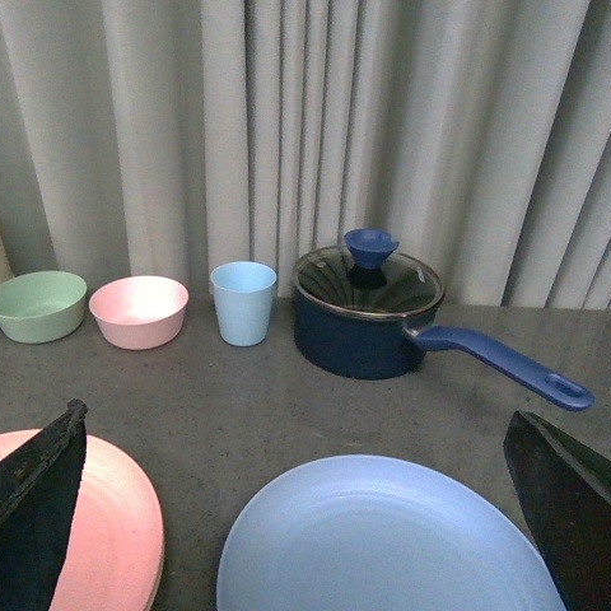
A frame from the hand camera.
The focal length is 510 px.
Operator: If grasping right here misses the long handle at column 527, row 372, was the gripper too far to the left or right in the camera view? Return JSON.
Robot: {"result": "left"}
Operator: After a vertical flip (top swapped with bottom), which half of the image would the long handle be in, right or left? Return JSON.
Robot: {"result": "right"}
